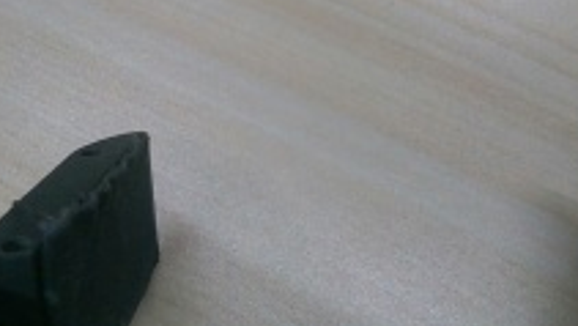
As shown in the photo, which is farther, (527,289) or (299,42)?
(299,42)

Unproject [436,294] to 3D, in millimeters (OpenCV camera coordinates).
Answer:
(25, 22, 102)

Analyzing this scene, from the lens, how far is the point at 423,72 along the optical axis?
122 millimetres

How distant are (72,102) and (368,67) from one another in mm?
61

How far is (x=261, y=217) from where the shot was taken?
0.359 ft

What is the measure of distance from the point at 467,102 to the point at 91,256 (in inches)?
3.09

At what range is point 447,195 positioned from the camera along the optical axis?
110 mm

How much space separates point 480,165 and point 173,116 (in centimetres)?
6.1

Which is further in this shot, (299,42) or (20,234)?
(299,42)

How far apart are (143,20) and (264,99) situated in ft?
0.11

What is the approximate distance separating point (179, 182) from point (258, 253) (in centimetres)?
2.1

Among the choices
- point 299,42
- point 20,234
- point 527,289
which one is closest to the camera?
point 20,234

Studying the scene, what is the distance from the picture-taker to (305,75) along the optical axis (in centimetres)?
12.3

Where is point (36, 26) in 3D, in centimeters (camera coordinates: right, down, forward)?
(-5.5, -3.0, 13.1)

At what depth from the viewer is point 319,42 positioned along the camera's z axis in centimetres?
12.6

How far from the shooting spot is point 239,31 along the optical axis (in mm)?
128

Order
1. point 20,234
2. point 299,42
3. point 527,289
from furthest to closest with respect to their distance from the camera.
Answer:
point 299,42
point 527,289
point 20,234

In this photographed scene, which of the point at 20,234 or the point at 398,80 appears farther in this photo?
the point at 398,80

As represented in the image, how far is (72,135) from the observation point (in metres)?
0.12

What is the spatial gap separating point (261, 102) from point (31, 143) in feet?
0.15

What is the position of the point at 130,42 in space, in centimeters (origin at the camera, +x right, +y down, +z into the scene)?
(-3.4, -2.6, 12.8)

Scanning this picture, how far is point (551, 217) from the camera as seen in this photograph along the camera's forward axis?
4.21 inches

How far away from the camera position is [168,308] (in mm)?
103
